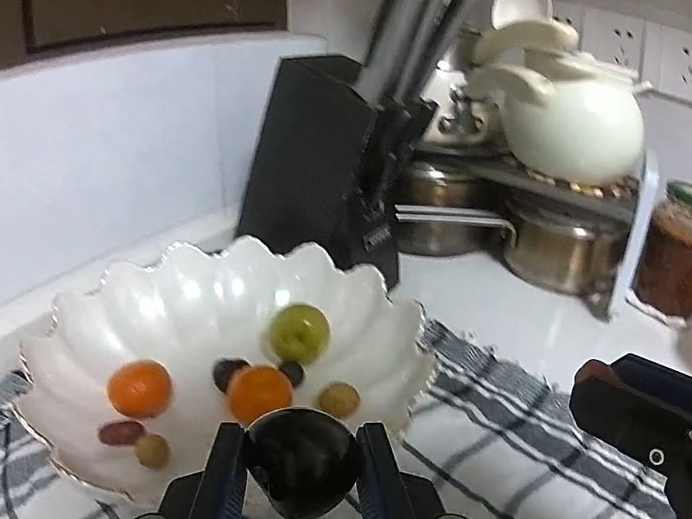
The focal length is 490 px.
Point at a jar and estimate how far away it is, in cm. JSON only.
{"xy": [688, 251], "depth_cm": 40.1}
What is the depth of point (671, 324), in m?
0.436
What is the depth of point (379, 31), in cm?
30.5
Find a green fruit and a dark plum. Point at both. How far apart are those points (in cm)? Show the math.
Green fruit: pixel (298, 331), depth ≈ 36.5 cm
Dark plum: pixel (303, 476), depth ≈ 10.7 cm
Offset across the image ≈ 2.4 cm
Depth offset = 36.5 − 10.7 = 25.8 cm
Total distance = √(offset across the image² + depth offset²) = √(2.4² + 25.8²) = 25.9 cm
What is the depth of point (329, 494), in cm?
11.0
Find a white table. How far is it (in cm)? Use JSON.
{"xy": [526, 330], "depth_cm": 44.1}
